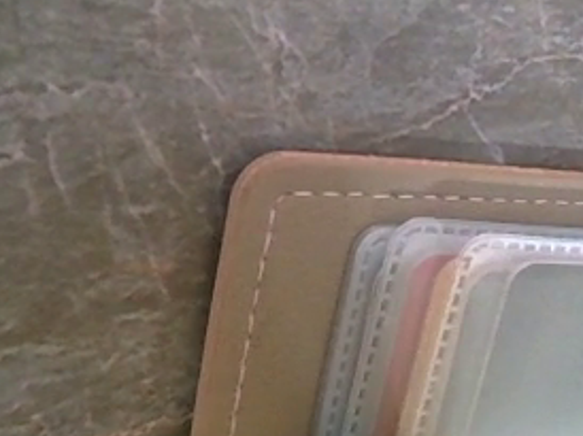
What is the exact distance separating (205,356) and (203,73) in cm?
2.9

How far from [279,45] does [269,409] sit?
3.9 cm

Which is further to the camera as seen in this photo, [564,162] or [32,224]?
[564,162]

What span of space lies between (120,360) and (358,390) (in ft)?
0.085

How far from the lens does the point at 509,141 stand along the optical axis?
9.3 centimetres

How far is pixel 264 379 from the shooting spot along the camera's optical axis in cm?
9.0

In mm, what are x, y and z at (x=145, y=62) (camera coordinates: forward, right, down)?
(75, -13, -14)

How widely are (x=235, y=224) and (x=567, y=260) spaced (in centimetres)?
4.0

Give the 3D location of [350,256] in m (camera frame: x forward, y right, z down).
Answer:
(0.088, 0.006, 0.004)

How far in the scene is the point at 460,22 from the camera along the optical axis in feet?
0.278

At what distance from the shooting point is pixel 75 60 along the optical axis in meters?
0.072

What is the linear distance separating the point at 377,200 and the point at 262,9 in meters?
0.024

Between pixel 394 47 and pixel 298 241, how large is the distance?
0.86 inches

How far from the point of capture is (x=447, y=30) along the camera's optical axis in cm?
8.5

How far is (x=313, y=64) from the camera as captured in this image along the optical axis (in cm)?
8.1

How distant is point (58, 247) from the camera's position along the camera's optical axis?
79 mm

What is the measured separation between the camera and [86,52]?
0.073 metres

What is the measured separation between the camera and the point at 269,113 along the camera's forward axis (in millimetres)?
81

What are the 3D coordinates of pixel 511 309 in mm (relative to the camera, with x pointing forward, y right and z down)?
(95, 25, 10)

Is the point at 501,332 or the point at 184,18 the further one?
the point at 501,332
